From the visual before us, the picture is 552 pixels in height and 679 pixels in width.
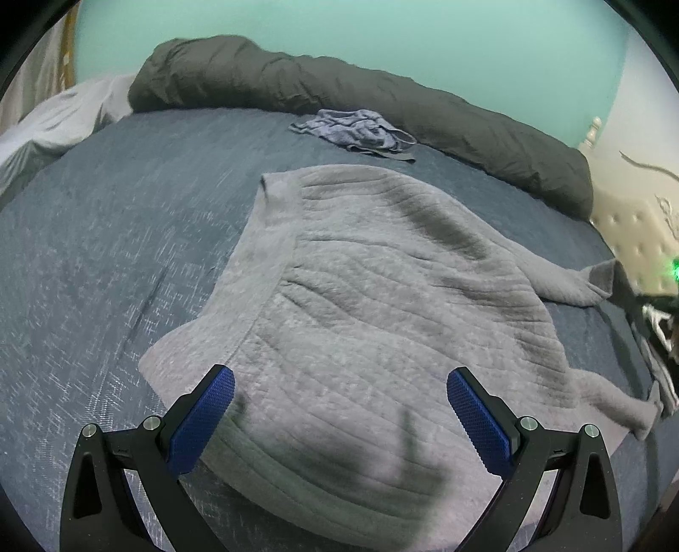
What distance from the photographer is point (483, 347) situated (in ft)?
0.715

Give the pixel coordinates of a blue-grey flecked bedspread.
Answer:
(106, 254)

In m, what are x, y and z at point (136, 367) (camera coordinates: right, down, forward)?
(-0.149, 0.057, 0.142)

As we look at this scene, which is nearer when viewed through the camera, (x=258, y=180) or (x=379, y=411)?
(x=379, y=411)

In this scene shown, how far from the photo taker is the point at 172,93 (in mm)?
480

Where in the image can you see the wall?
[381,34]

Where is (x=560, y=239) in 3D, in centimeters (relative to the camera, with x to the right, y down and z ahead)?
(67.2, -15.2, 57.5)

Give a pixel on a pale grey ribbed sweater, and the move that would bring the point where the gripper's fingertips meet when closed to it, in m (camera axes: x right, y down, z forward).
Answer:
(381, 297), offset (0.034, -0.028, 0.079)

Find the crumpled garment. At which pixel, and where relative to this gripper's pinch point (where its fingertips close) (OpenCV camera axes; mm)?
[361,131], offset (45, -364, 346)

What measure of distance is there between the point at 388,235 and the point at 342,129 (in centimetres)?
36.5

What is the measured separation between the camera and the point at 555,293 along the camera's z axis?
0.313m

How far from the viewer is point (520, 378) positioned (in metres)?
0.198

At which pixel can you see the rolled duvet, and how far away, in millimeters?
(339,93), 555 millimeters

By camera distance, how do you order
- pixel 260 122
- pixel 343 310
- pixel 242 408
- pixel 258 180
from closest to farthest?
pixel 242 408 < pixel 343 310 < pixel 258 180 < pixel 260 122

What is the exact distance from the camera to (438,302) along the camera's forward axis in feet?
0.697

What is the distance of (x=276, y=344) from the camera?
0.522ft

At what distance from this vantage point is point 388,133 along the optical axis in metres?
0.543

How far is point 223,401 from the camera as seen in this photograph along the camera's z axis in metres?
0.102

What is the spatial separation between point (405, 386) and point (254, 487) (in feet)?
0.393

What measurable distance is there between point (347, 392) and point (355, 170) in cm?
27.0

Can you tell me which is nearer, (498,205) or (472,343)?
(472,343)

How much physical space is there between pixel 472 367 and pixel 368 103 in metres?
0.676
